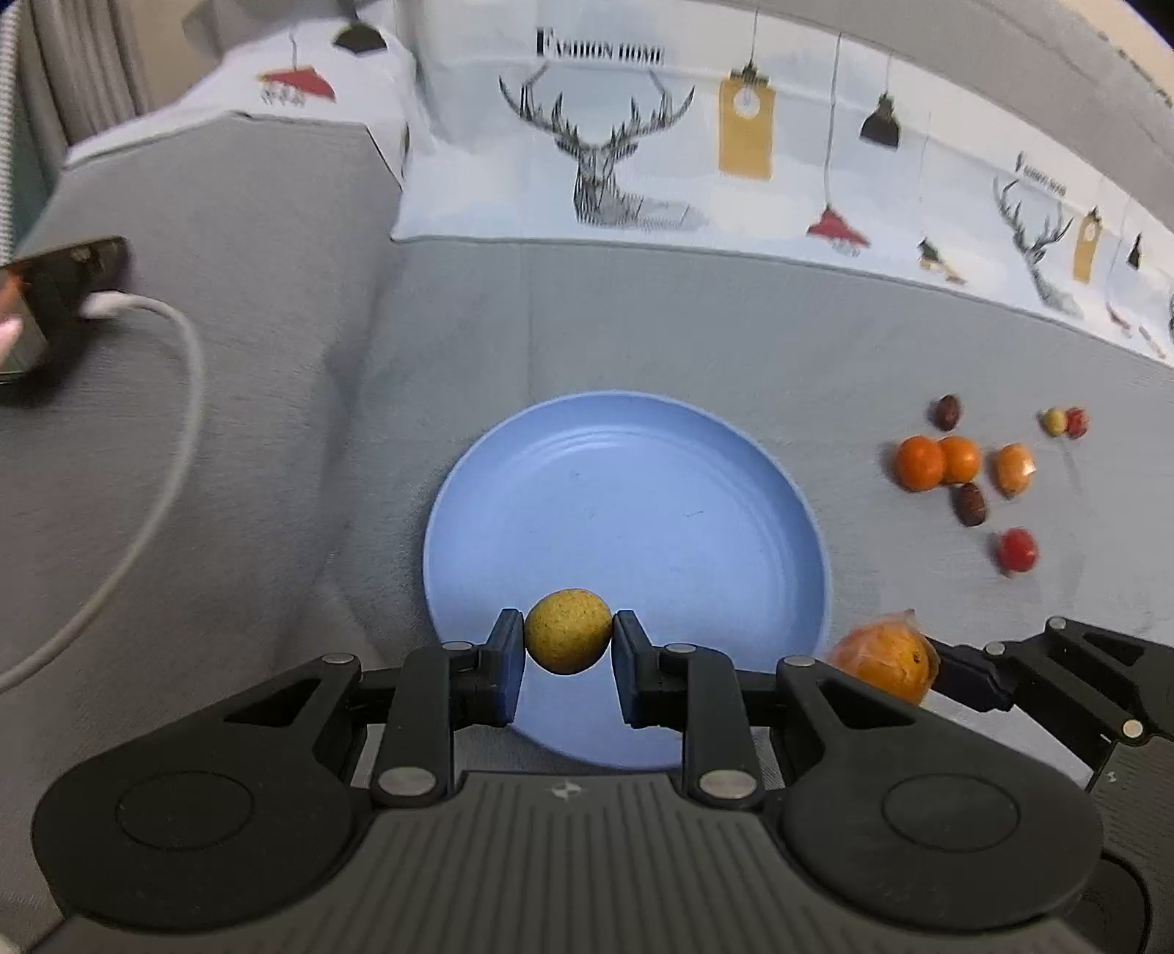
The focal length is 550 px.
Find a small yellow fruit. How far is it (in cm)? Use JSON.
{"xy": [567, 640], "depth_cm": 13.3}
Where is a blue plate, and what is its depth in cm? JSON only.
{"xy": [660, 497], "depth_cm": 28.6}
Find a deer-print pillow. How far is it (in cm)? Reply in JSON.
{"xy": [732, 162], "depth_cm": 46.1}
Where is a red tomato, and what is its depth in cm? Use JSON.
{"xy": [1017, 550], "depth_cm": 27.3}
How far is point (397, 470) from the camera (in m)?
0.288
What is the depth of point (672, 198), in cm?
46.3
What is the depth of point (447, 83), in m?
0.398
